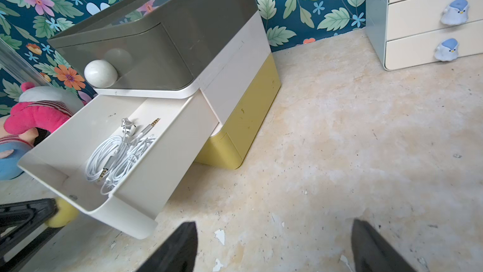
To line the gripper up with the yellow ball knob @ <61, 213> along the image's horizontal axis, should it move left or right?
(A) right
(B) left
B
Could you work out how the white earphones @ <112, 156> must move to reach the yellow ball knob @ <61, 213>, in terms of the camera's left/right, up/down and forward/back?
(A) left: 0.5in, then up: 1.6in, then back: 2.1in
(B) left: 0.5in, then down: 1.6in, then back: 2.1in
B
